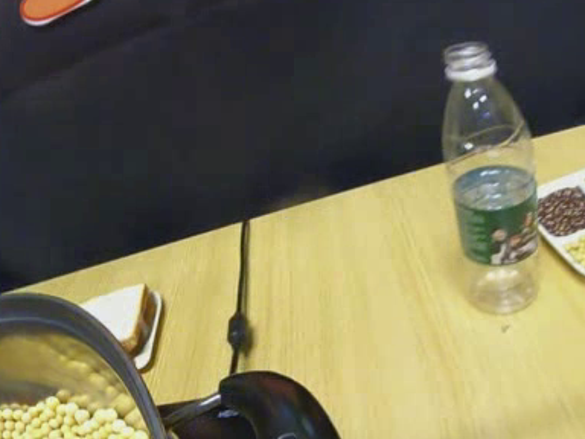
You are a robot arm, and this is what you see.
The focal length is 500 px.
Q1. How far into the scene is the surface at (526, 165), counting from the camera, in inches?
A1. 11.2 inches

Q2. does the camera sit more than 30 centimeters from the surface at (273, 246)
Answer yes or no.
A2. Yes

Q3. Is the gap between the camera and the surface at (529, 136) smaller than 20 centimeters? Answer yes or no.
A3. No

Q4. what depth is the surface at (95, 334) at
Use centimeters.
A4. 15.3 centimeters

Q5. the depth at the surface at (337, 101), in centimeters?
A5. 58.0 centimeters

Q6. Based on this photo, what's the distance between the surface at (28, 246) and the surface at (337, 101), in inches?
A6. 19.4 inches

